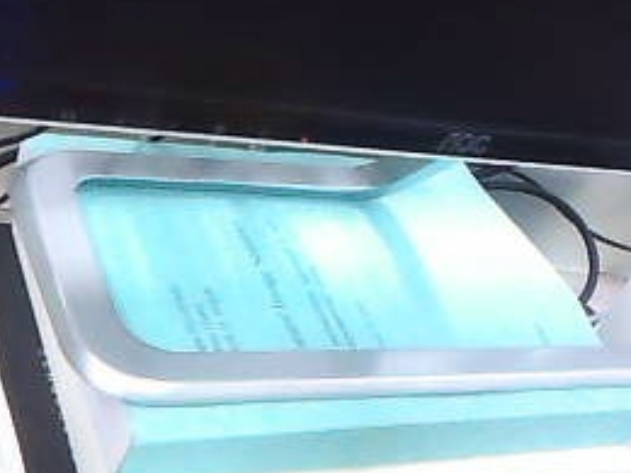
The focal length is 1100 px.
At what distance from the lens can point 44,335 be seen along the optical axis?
0.455 m

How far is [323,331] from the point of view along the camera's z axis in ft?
1.498

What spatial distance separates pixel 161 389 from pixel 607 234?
0.461m

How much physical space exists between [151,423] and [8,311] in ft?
0.387

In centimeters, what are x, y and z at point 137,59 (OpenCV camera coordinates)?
(-5.8, -5.7, 35.1)

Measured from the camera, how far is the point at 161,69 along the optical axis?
35.7 cm

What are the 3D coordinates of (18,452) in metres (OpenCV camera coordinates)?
(-0.111, 0.081, 0.414)

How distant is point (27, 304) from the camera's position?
47.6 centimetres

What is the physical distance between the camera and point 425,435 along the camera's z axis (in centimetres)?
44.6

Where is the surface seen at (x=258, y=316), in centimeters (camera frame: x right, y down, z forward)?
(-2.3, 3.2, 44.7)

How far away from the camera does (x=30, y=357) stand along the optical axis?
0.452 metres

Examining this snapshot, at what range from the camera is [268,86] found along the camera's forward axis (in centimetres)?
37.8

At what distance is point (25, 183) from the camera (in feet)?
1.486

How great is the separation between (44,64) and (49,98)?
1.3 centimetres

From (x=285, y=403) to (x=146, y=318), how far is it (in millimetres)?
61

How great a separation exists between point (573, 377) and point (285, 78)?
0.659 ft

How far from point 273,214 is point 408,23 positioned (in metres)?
0.151

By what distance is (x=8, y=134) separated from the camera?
557 mm
